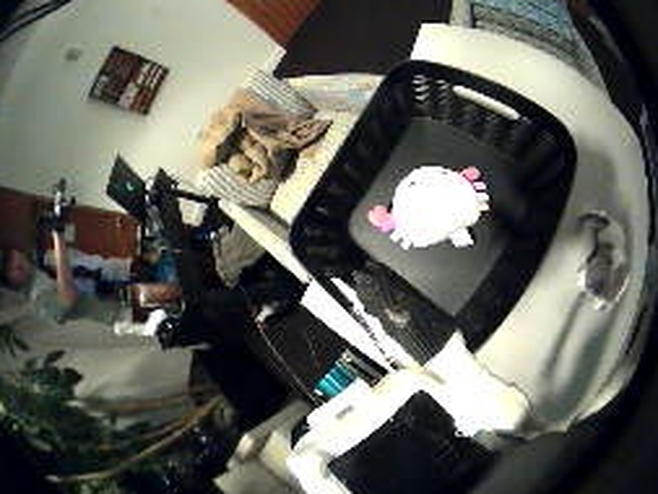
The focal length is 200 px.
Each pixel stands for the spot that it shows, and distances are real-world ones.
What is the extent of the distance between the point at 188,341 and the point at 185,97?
2197 mm

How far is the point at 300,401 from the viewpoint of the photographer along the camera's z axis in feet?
3.708

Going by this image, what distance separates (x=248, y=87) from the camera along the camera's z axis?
2.162ft

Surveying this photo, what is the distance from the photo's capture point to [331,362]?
3.780 feet

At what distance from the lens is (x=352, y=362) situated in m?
0.425

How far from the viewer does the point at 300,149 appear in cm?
90.4

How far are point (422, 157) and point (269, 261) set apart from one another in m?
1.032

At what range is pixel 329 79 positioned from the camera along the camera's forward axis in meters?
0.642

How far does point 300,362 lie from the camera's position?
49.52 inches

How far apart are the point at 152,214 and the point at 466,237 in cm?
128.8

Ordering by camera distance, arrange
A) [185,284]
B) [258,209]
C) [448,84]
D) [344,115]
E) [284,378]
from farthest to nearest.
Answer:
[284,378] > [258,209] > [344,115] > [185,284] > [448,84]

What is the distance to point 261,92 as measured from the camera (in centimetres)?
69.2

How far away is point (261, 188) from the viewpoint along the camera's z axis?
0.895m

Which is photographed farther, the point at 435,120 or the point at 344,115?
the point at 344,115

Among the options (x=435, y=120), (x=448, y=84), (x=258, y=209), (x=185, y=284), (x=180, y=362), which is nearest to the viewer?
(x=448, y=84)

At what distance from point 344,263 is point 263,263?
930 mm

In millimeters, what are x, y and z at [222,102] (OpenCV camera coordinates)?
(-1153, -1596, 1610)

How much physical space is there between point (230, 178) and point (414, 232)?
78.2cm

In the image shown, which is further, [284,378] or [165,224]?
[284,378]

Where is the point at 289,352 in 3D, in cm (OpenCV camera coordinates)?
(-25.8, 75.9, 130.5)

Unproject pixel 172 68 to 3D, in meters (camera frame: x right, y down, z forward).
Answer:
(-1.466, -1.707, 1.012)

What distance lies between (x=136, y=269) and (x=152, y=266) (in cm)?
12.9

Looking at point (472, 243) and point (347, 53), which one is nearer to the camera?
point (472, 243)
